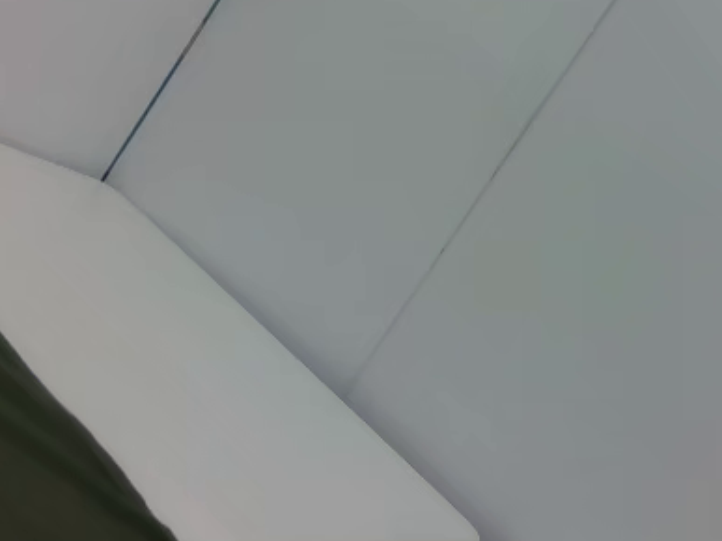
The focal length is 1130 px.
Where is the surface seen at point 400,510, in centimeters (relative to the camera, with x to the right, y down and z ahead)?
(2.9, 17.9, 86.0)

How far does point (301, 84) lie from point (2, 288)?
430 mm

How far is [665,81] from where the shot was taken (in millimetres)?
926

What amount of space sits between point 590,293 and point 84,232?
43.8 centimetres

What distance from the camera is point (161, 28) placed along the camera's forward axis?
45.12 inches

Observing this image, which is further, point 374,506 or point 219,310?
point 219,310

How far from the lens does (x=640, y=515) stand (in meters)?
0.88

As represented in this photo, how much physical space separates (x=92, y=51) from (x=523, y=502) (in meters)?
0.59

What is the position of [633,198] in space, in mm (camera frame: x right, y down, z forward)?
(222, -59, 924)

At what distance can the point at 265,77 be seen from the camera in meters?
1.13

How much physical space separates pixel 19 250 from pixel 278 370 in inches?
9.71

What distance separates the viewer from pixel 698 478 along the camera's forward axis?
0.86 meters

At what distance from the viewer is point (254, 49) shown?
1.14 m

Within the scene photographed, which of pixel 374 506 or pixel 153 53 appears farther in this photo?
pixel 153 53

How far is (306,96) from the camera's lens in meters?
1.10

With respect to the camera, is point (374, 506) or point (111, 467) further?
point (374, 506)

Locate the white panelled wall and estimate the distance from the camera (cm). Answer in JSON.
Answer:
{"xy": [534, 43], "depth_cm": 99.1}

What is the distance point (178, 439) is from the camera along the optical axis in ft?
2.38
